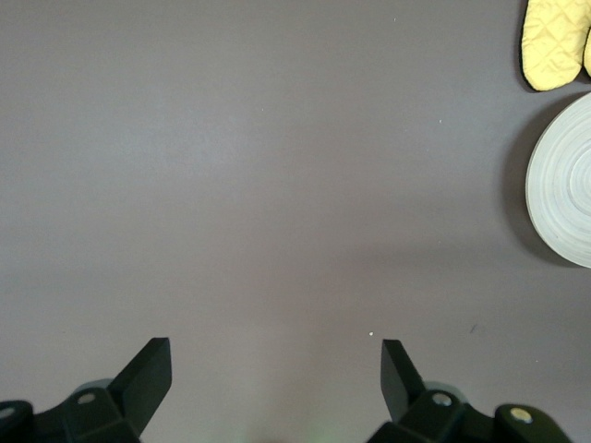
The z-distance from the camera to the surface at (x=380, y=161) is 61.0 centimetres.
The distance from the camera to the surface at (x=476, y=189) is 61.7 centimetres.
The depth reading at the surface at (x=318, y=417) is 69.1 centimetres.
